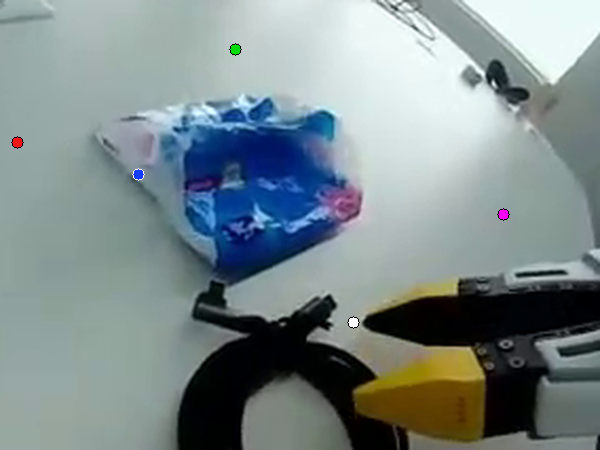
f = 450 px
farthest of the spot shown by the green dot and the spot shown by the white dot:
the spot shown by the green dot
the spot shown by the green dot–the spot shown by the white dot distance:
0.261 m
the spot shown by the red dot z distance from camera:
0.179 m
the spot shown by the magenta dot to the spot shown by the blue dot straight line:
0.443 m
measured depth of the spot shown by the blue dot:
0.196 m
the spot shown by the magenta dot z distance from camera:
0.501 m
